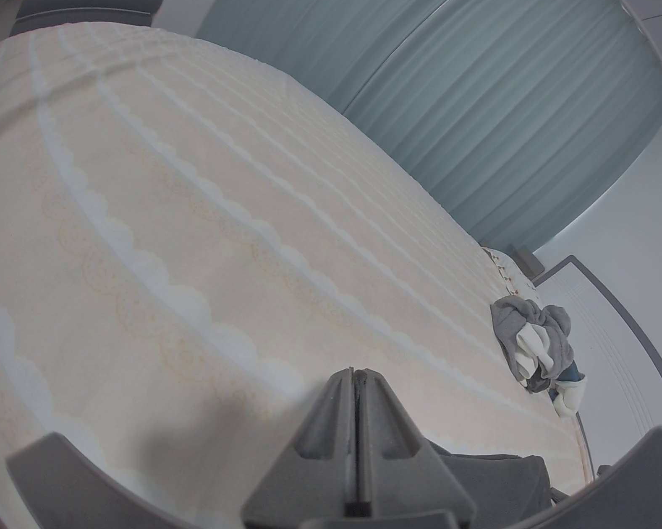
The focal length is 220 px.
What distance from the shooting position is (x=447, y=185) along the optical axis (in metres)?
1.27

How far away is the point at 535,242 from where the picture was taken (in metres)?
1.20

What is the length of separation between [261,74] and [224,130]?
0.59m

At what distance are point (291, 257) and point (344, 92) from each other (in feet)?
4.93

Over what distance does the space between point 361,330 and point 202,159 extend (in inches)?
7.51

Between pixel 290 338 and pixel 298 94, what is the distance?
0.86 m

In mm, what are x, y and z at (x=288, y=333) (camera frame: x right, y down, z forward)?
(-24, 39, 120)

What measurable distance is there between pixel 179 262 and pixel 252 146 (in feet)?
0.59

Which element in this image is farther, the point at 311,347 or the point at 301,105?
the point at 301,105

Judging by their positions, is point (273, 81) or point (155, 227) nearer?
point (155, 227)

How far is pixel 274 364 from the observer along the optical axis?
0.10 meters

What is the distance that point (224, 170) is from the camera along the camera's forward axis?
171mm

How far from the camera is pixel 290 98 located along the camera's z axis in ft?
1.71

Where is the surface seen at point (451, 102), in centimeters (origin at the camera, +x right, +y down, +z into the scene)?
(70.1, -98.9, 100.0)

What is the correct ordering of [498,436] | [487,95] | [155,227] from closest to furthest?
[155,227] → [498,436] → [487,95]

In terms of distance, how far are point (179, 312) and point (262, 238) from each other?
7.7cm

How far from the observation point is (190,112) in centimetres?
19.1

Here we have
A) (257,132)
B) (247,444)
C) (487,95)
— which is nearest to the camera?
(247,444)

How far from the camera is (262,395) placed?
92 millimetres

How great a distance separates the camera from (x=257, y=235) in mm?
152

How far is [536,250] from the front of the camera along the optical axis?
1.22 metres

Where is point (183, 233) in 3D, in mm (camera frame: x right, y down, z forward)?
(-88, -18, 117)

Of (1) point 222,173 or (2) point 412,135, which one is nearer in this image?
(1) point 222,173
